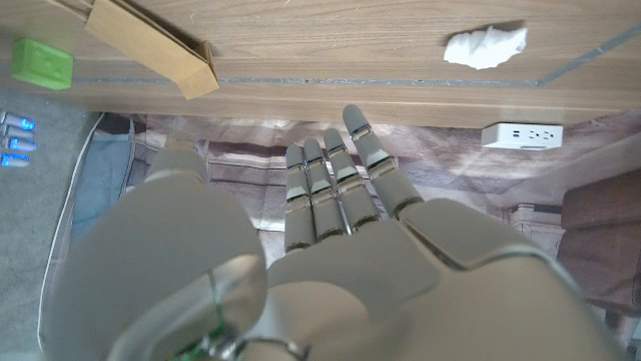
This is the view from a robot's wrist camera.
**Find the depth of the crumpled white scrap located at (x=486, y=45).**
The depth is 9.7 inches.

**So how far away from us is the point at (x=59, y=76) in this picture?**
Depth: 15.1 inches.

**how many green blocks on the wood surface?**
Just one

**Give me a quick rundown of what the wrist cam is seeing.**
A grey robotic hand fills the lower part of the view, with its fingers reaching toward a wood-grain surface. On the surface are a green block, a brown cardboard-like piece and a crumpled white scrap, with a white power outlet unit at the edge. Below the edge there's striped or patterned fabric, and some blue-and-silver cylindrical items sit on the grey area at the left.

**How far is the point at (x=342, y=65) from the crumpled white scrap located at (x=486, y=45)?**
Just about 7.3 inches.

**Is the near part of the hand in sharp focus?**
No, it looks soft and blurry

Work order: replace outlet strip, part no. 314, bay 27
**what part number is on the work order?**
The part number is 314.

